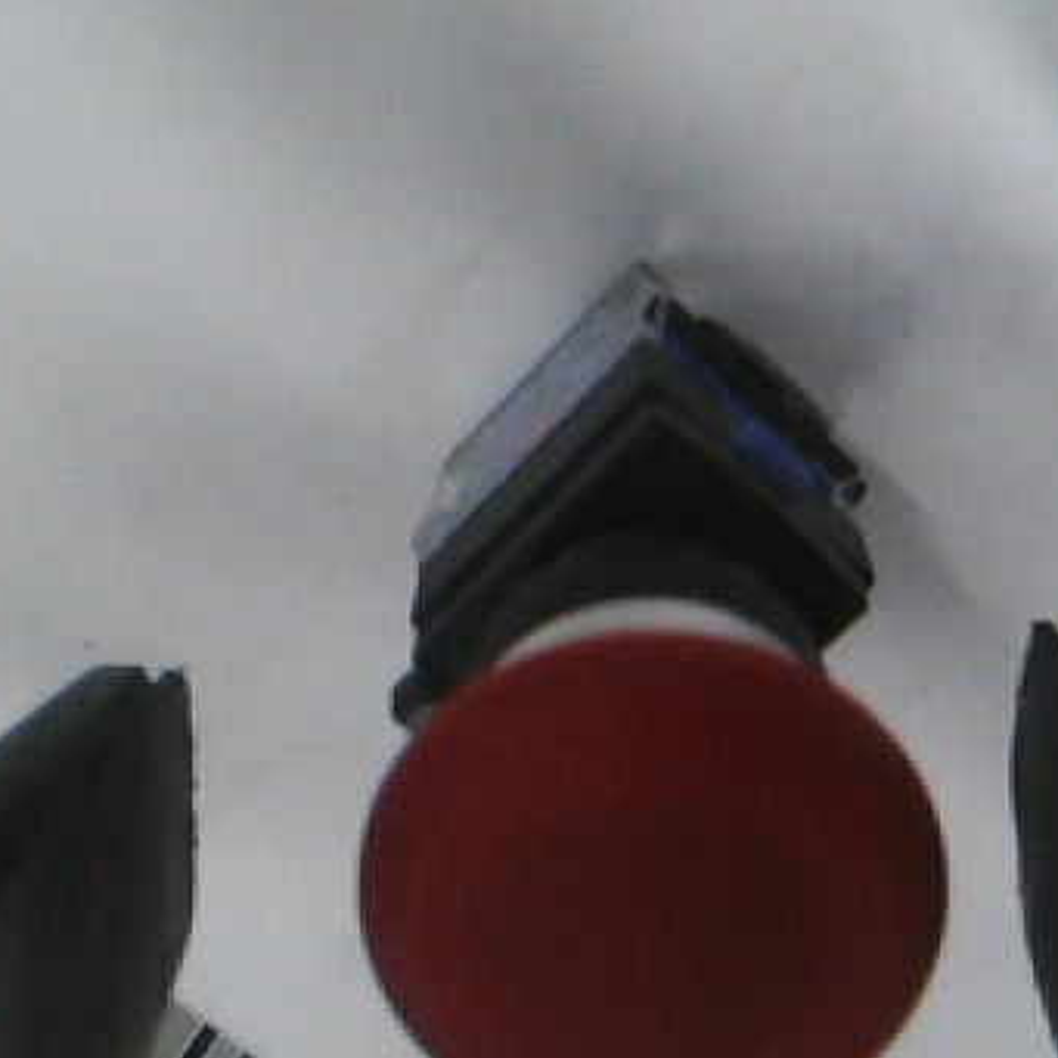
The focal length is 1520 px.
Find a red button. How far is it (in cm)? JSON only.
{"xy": [650, 888], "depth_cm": 9.7}
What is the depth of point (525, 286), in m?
0.16
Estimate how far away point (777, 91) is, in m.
0.15
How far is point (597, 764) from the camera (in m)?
0.09
